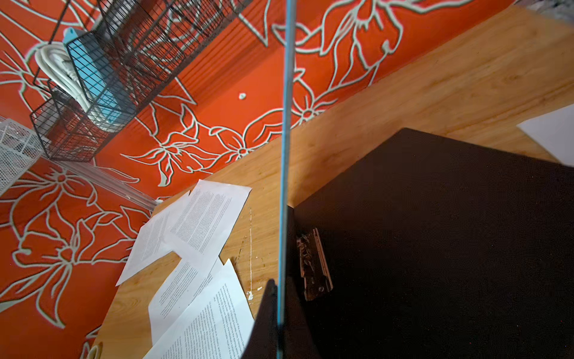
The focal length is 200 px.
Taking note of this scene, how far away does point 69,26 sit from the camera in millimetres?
402

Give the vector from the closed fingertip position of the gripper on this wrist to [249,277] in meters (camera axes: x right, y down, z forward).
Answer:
(-0.055, 0.124, 0.269)

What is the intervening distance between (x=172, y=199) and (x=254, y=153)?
403 mm

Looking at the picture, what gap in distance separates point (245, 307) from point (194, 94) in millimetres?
463

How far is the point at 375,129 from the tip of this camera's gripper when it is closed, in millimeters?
357

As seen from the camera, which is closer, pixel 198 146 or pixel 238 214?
pixel 238 214

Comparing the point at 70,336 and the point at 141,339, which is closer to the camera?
the point at 141,339

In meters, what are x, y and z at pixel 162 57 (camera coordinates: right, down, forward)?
(-0.249, -0.230, 0.424)

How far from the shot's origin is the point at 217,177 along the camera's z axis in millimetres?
642

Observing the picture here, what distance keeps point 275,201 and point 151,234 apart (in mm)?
534

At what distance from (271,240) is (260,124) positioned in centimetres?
31.4

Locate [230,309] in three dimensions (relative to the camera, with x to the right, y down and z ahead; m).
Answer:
(-0.086, 0.220, 0.349)

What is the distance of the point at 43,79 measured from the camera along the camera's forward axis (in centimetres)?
47.4

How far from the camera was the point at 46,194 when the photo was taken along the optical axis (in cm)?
61.7

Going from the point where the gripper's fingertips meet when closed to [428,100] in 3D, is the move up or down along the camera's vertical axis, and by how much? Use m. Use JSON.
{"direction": "up", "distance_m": 0.166}

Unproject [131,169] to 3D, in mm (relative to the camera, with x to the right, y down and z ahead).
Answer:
(-535, -15, 721)

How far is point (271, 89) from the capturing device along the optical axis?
49.4 cm

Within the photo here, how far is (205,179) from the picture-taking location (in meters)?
0.686

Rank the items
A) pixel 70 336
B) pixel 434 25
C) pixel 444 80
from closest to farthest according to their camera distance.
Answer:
pixel 444 80
pixel 434 25
pixel 70 336

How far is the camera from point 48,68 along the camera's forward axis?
1.233ft

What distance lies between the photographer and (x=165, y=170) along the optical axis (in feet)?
2.358

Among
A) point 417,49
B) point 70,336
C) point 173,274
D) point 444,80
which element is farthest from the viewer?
point 70,336

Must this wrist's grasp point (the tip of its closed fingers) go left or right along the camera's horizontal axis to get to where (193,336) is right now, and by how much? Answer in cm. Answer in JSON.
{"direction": "left", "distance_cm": 15.7}

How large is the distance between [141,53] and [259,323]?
0.532 metres

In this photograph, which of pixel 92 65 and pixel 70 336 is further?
pixel 70 336

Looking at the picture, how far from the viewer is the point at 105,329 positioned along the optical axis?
0.551 metres

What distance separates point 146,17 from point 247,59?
200 millimetres
